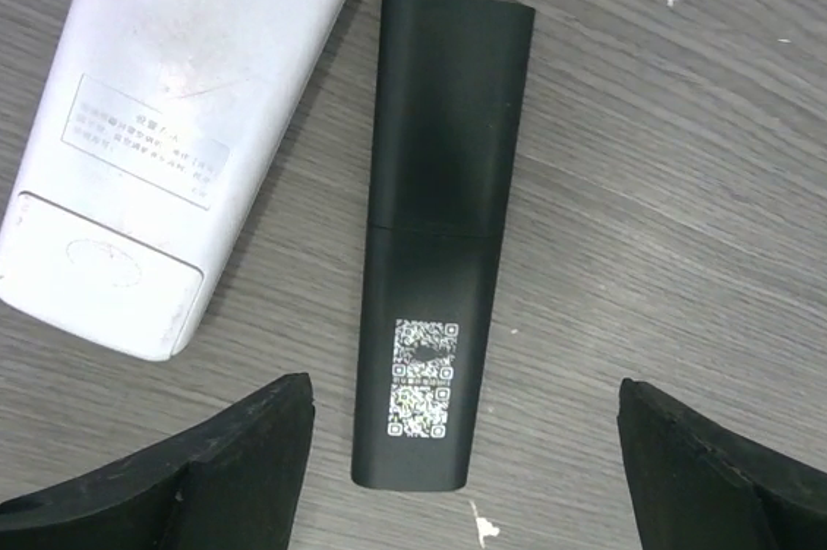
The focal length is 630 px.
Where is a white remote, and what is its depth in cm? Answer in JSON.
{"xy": [169, 139], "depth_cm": 15.9}
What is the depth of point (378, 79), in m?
0.166
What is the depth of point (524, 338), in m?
0.211
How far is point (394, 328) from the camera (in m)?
0.188
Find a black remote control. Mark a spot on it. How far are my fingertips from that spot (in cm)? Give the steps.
Where the fingertips would meet: pixel (460, 394), depth ≈ 14.9 cm
Black remote control: pixel (439, 227), depth ≈ 17.8 cm
Ahead = object depth − fingertip depth = 17.8 − 14.9 = 2.9 cm
Right of the fingertips ≈ -0.6 cm
Down from the fingertips ≈ -4.3 cm
Straight-line distance = √(ahead² + right² + down²) = √(2.9² + (-0.6)² + (-4.3)²) = 5.2 cm
